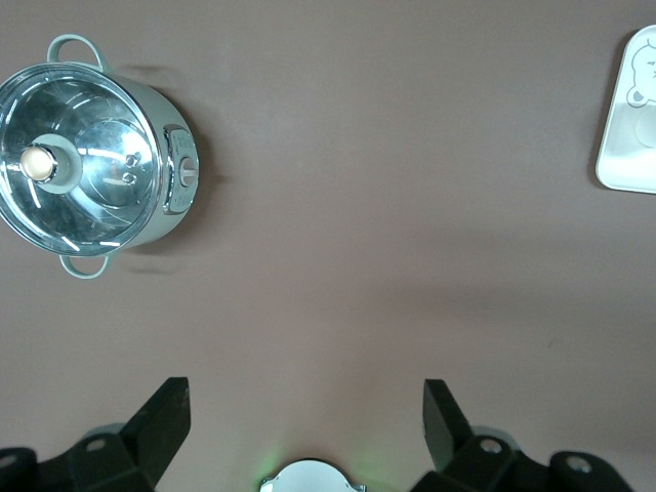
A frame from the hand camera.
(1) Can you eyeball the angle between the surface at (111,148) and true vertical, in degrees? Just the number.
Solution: 82
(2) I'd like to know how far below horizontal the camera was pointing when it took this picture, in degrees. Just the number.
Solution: 78
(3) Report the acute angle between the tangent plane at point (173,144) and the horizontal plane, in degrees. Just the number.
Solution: 72
